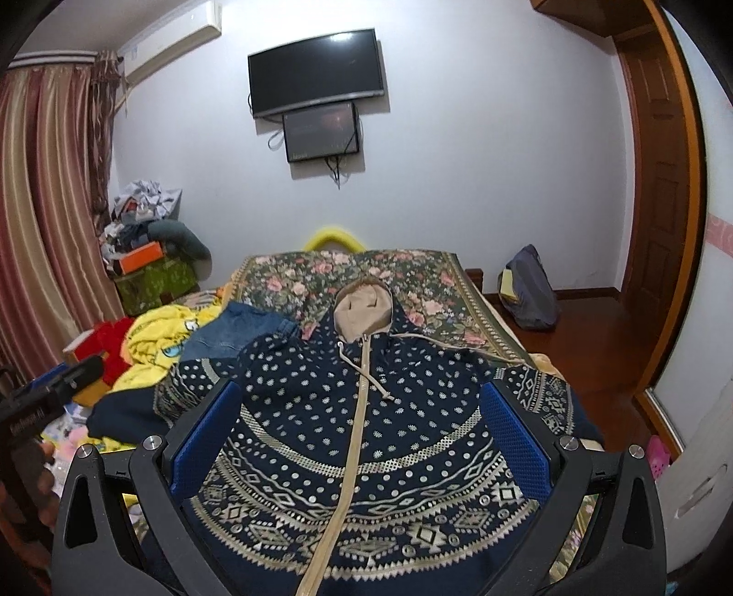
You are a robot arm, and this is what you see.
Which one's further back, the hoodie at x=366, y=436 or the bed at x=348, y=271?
bed

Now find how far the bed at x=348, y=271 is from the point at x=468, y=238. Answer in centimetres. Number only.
97.1

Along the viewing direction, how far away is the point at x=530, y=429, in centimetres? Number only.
7.2

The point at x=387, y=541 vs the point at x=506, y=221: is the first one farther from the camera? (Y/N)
N

